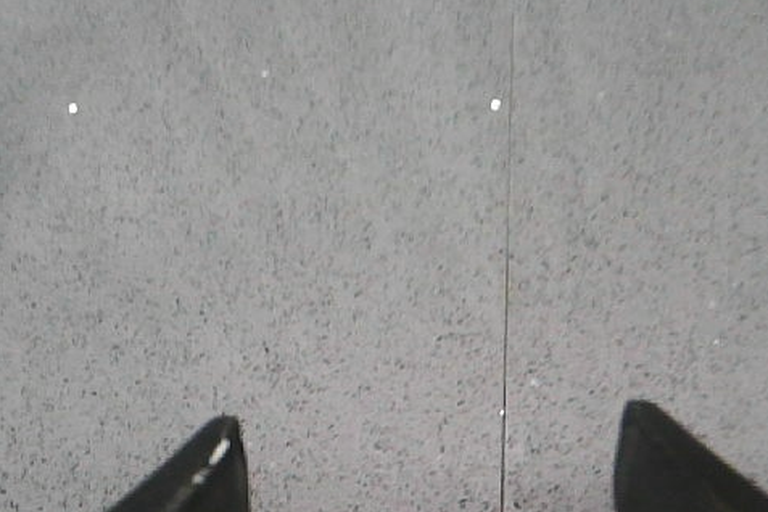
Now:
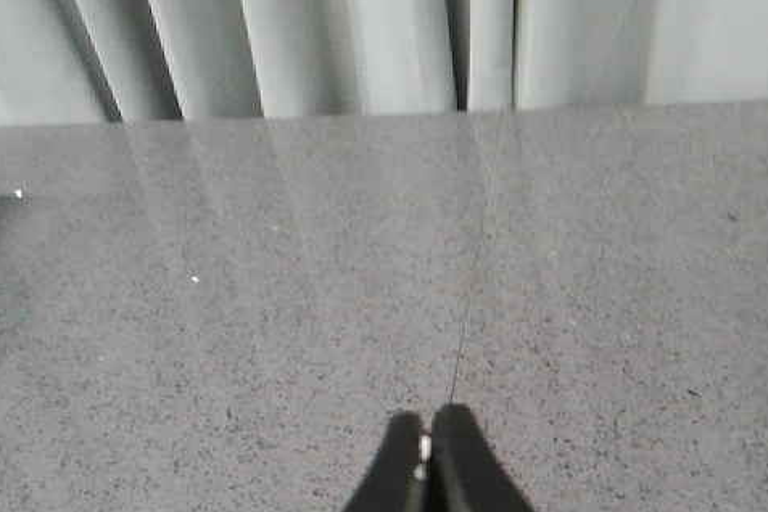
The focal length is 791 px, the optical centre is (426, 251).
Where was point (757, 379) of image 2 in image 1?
out of view
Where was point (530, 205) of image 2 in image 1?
[566, 18]
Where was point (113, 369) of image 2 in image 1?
[125, 293]
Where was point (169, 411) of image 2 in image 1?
[200, 348]
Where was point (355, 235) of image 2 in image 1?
[361, 80]
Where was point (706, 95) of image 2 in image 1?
out of view
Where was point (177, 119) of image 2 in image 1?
out of view
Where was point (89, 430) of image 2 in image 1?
[119, 377]
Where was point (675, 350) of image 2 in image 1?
[753, 234]
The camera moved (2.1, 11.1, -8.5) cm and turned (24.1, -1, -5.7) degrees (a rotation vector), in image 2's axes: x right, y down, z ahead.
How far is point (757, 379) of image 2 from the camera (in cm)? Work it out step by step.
Same point in image 1: out of view, so can't triangulate
Depth ≈ 41.0 cm
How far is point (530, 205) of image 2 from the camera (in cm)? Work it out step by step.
Same point in image 1: (566, 18)
Lens distortion: small
With the camera's turn undone = (566, 18) rotated by (-24.1, 1, 5.7) degrees = (582, 372)
Parallax in y = 372 - 205 = 167 px
Pixels from centre = 372 - 251 = 121 px
Depth = (focal length · move down - pixels from centre · move ahead) / parallax = (791 · 11.1 - 121 · (-8.5)) / 167 = (8780.1 - (-1028.5)) / 167 = 9808.6 / 167 = 58.7 cm
